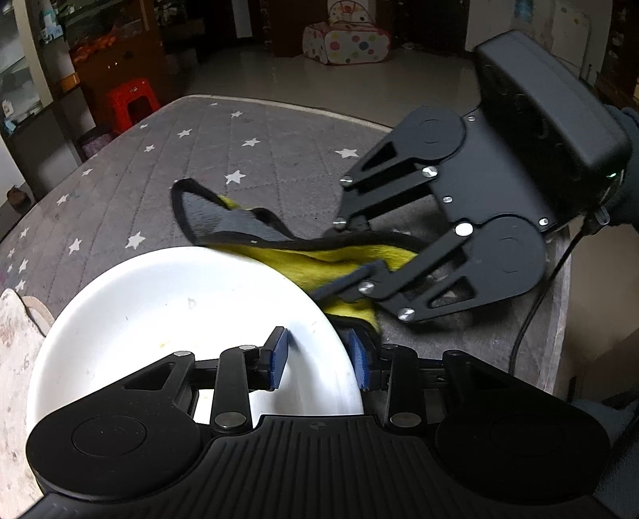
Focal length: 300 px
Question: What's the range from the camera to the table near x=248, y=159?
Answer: The depth of the table near x=248, y=159 is 32.6 cm.

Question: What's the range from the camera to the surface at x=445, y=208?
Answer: The depth of the surface at x=445, y=208 is 14.6 cm.

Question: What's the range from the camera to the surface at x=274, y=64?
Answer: The depth of the surface at x=274, y=64 is 277.1 cm.

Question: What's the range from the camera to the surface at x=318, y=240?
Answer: The depth of the surface at x=318, y=240 is 16.1 cm.

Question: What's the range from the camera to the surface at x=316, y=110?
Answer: The depth of the surface at x=316, y=110 is 40.2 cm.

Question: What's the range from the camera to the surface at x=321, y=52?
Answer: The depth of the surface at x=321, y=52 is 256.3 cm.

